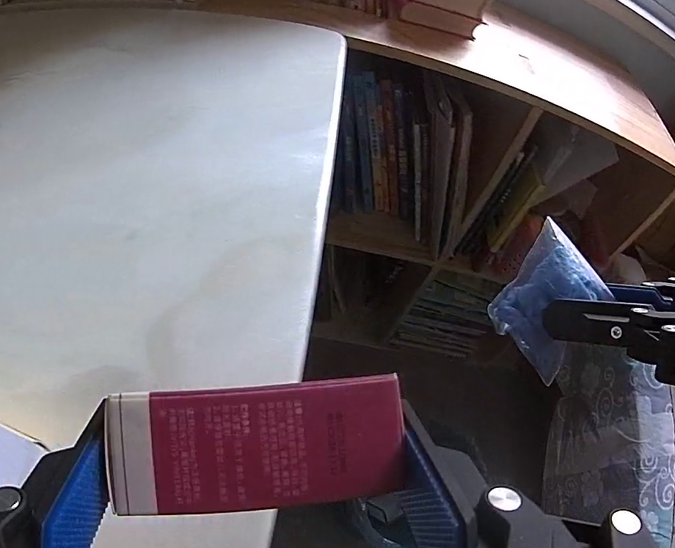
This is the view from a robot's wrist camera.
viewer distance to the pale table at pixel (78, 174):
26.1 centimeters
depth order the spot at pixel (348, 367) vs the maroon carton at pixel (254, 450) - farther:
the spot at pixel (348, 367)
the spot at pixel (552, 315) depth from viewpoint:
18.9 centimeters
